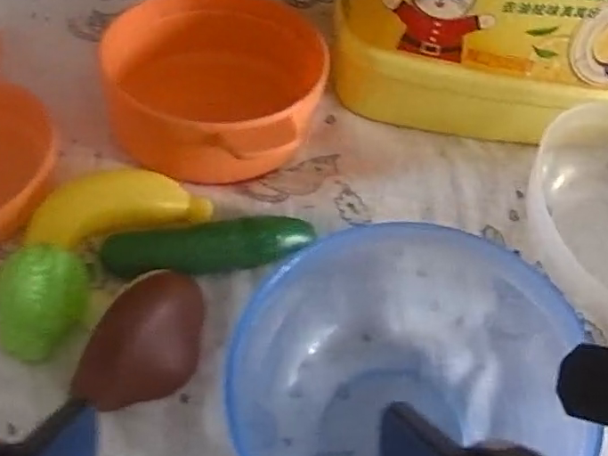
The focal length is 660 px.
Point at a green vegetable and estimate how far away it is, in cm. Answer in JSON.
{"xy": [38, 296], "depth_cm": 19.8}
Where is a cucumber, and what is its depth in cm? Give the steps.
Pixel: (207, 247)
Opposite edges: (95, 262), (315, 235)
Size in the image = √((315 − 95)² + (262 − 235)²) = 222 px
True size ≈ 7.9 cm
Depth = focal length × true size / size in the image = 660 × 7.9 / 222 = 23.5 cm
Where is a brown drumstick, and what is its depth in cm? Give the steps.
Pixel: (145, 340)
Opposite edges: (116, 411), (181, 274)
Size in the image = √((181 − 116)² + (411 − 274)²) = 152 px
True size ≈ 4.8 cm
Depth = focal length × true size / size in the image = 660 × 4.8 / 152 = 20.8 cm
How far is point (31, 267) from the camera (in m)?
0.20
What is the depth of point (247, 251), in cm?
23.3
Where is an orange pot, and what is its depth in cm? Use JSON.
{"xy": [212, 82], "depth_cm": 28.3}
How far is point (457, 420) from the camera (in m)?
0.21
